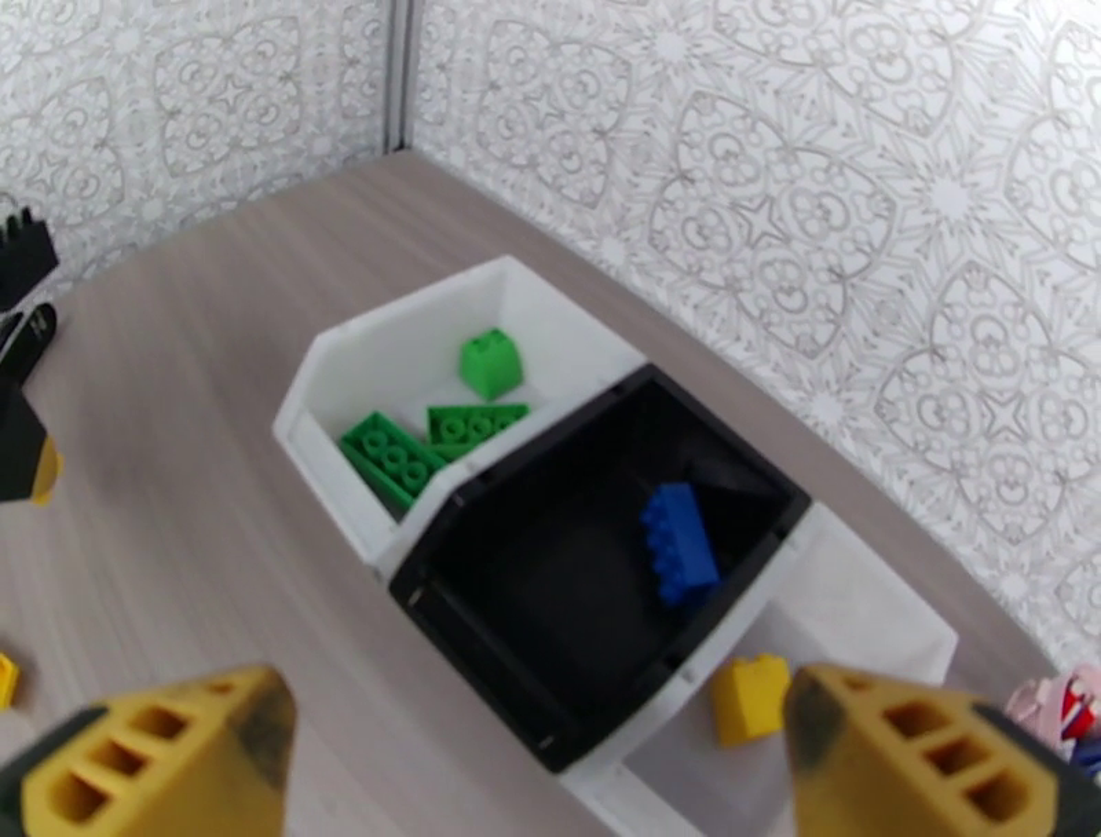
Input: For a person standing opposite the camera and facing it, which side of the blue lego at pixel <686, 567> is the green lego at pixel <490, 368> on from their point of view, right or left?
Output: right
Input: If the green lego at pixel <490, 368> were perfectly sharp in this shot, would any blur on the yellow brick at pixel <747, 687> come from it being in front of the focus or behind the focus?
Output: in front of the focus
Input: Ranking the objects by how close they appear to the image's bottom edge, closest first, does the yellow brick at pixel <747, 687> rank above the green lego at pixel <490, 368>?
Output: yes
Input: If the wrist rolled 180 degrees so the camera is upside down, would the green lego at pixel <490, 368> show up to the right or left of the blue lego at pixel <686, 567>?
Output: right
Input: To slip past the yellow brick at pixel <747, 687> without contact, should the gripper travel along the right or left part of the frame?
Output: left
